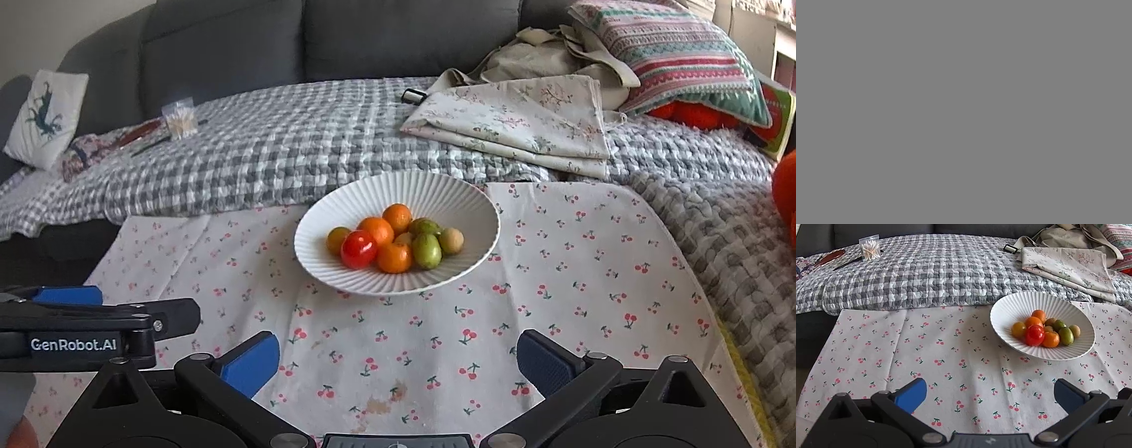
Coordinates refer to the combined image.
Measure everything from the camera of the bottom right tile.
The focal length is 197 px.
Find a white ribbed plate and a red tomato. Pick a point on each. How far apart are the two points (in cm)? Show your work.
White ribbed plate: at (1011, 307), depth ≈ 42.7 cm
Red tomato: at (1034, 334), depth ≈ 33.5 cm
Gap in the image plane ≈ 6.8 cm
Depth gap = 42.7 - 33.5 = 9.2 cm
Total distance = √(gap in the image plane² + depth gap²) = √(6.8² + 9.2²) = 11.4 cm
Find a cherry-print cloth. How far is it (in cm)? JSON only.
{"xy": [953, 368], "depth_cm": 32.6}
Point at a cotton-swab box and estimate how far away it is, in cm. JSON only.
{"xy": [870, 247], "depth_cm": 50.3}
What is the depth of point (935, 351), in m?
0.349
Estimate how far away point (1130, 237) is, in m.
0.568
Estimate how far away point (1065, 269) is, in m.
0.561
